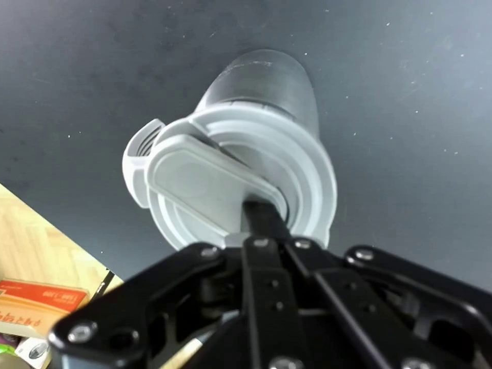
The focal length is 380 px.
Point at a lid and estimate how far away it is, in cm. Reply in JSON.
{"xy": [233, 154], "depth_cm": 17.3}
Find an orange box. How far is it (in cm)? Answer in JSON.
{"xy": [23, 303], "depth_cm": 150.4}
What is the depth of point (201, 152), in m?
0.171
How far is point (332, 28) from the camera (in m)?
0.347
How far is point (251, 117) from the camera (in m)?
0.166
